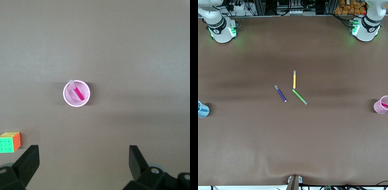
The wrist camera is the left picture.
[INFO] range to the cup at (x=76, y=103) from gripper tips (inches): 15.9
